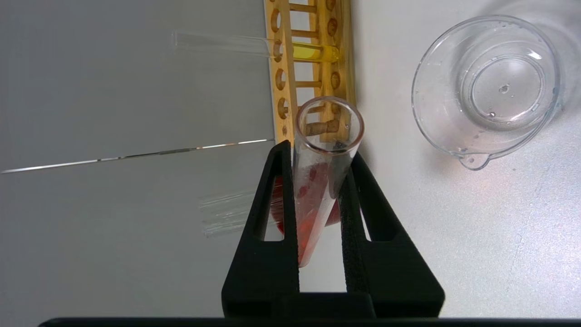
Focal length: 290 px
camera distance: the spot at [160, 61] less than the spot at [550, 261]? No
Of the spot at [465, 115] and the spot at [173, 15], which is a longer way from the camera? spot at [173, 15]
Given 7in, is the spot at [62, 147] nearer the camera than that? No
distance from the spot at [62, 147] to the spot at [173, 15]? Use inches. 9.3
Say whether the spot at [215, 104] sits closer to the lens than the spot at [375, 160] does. No
